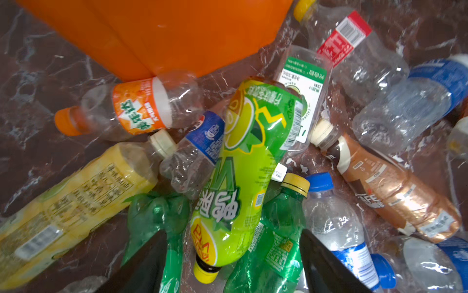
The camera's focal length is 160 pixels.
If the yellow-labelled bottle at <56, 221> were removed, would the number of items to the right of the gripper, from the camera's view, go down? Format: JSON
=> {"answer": "no"}
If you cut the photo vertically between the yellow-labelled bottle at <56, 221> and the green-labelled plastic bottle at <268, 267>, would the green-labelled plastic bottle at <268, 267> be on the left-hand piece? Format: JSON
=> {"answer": "no"}
